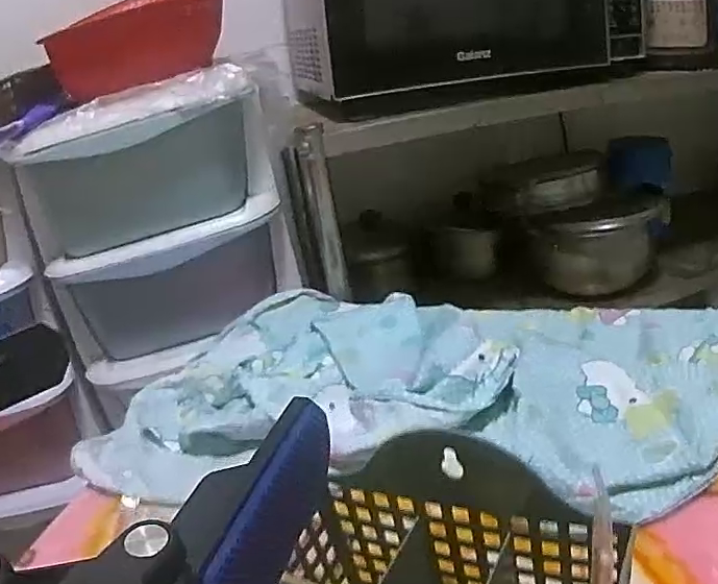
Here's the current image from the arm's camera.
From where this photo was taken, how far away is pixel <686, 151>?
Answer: about 130.1 cm
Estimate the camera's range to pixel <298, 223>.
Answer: about 90.9 cm
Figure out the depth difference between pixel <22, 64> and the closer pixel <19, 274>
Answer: about 16.4 cm
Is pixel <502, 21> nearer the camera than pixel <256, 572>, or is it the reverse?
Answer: pixel <256, 572>
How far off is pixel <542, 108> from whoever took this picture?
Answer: about 79.7 cm
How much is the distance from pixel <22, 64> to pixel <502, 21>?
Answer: about 81.5 cm
